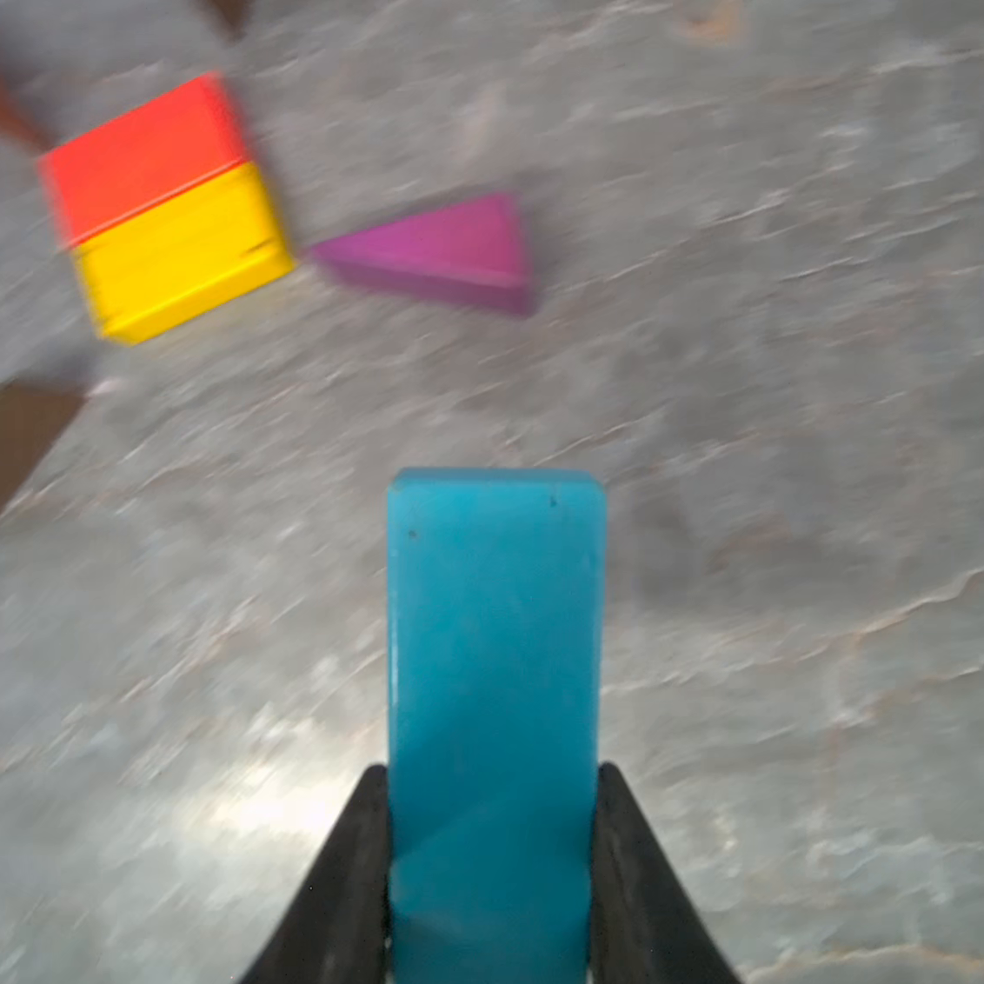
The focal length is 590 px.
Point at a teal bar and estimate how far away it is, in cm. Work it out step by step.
Pixel: (498, 539)
Edges: (389, 738), (595, 738)
Apparent span = 595 - 389 = 206 px
Real span ~ 2.7 cm
Depth = focal length * real span / apparent span = 590 * 2.7 / 206 = 7.7 cm
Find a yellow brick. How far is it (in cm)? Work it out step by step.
Pixel: (202, 249)
Edges: (91, 300), (273, 214)
Apparent span = sqrt((273 - 91)**2 + (300 - 214)**2) = 201 px
Real span ~ 6.3 cm
Depth = focal length * real span / apparent span = 590 * 6.3 / 201 = 18.5 cm
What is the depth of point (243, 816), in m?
0.19
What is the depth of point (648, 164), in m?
0.18
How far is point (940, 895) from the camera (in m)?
0.17
